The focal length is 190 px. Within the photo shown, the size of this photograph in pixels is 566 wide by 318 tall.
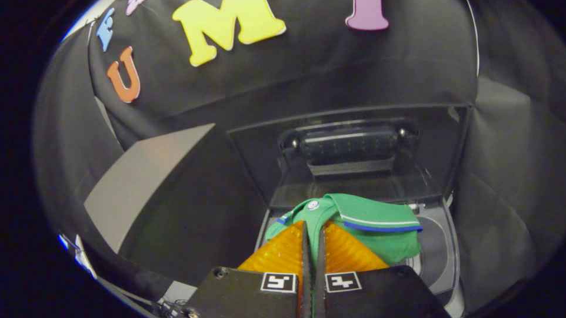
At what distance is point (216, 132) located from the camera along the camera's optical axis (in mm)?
356

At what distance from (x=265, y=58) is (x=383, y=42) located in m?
0.382

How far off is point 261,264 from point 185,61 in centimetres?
74.4

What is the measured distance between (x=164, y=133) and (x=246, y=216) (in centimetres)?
72.8

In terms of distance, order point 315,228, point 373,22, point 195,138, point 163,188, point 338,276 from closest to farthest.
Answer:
point 338,276 → point 315,228 → point 163,188 → point 195,138 → point 373,22

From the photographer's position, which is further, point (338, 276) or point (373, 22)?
point (373, 22)

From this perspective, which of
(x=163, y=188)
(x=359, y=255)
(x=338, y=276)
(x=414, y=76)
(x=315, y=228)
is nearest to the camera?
(x=338, y=276)

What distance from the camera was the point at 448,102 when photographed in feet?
1.340

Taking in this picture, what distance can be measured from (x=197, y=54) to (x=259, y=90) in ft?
0.934

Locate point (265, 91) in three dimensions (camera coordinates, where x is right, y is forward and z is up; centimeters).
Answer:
(-6.8, 61.0, 26.2)

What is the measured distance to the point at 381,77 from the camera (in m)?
0.504

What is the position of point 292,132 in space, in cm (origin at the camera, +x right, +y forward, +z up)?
(1.2, 26.2, 4.2)

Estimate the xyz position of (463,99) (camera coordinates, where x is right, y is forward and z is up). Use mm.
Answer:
(562, 357, 209)

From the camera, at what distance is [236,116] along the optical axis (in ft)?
2.289

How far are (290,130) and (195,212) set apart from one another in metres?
0.217

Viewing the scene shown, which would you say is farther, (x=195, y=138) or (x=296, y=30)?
(x=296, y=30)

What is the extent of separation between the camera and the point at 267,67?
0.543 meters

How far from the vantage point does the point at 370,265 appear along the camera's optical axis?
0.075m

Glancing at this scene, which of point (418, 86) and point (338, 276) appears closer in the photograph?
point (338, 276)

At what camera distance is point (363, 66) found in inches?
19.29

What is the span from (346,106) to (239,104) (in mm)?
387

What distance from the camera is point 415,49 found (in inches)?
14.78

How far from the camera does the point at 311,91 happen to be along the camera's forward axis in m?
0.590
